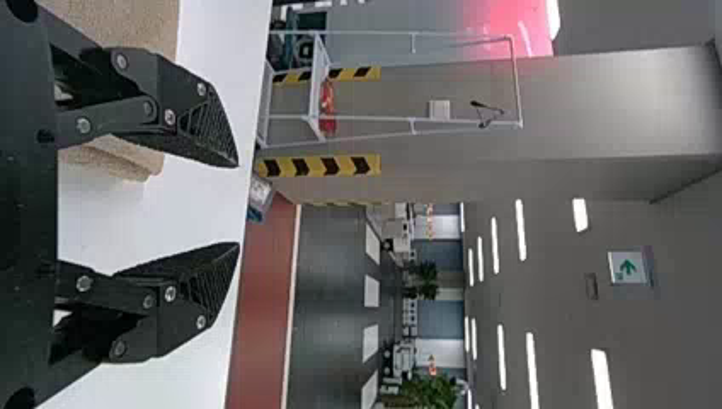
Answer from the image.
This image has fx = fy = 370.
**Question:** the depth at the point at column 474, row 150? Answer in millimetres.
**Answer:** 2145 mm, roughly.

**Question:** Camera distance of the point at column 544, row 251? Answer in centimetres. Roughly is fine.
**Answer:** 521 cm, roughly.

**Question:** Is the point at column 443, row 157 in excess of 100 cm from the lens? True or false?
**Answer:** True

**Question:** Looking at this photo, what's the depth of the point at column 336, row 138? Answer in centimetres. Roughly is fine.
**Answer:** Estimated at 221 cm.

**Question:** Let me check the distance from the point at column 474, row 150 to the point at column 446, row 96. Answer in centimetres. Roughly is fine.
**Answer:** Approximately 40 cm.

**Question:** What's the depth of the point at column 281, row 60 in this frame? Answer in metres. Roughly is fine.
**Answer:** 2.57 m, roughly.

